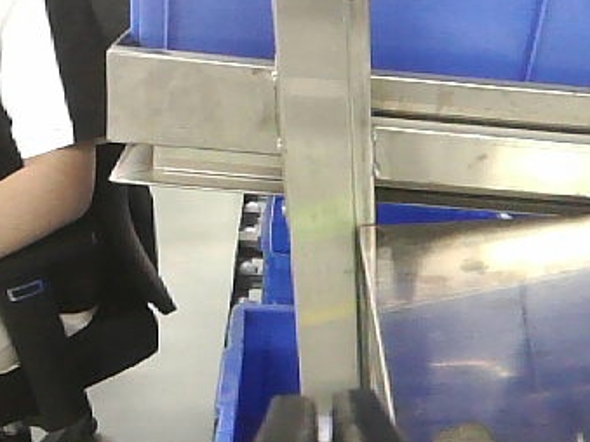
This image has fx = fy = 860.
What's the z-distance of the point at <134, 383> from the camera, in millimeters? Roughly 1874mm from the viewpoint.
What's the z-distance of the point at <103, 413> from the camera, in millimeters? Roughly 1781mm from the viewpoint.
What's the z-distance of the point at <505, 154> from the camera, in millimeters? Roughly 620mm from the viewpoint.
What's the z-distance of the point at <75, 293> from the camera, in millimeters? Roughly 1106mm from the viewpoint.
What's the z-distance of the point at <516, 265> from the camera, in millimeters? Roughly 541mm from the viewpoint.
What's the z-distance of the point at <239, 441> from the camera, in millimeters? Roughly 916mm from the viewpoint.
